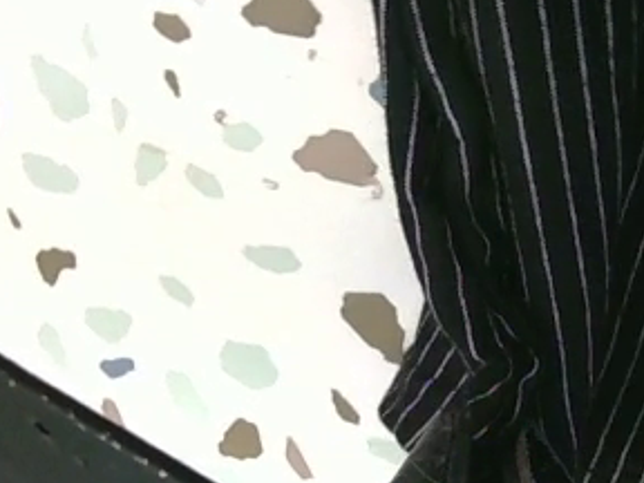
Q1. is the surface at <381, 387> nearer to camera compared to the surface at <522, 7>
Reply YES or NO.
A1. NO

Q2. Please determine whether the surface at <164, 65> is closer to the camera than the surface at <633, 372>. Reply YES or NO.
A2. NO

Q3. camera to the surface at <14, 370> distance pls
A3. 306 mm

Q4. Estimate how far from the lens the surface at <620, 220> is.
A4. 148 mm

Q5. Based on this photo, what's the distance between the surface at <14, 370> and the surface at <633, 372>?
A5. 216 mm

Q6. Range to the surface at <229, 455>?
A6. 253 mm

Q7. Length of the straight line joining the surface at <229, 455> and the surface at <164, 65>?
A7. 108 mm

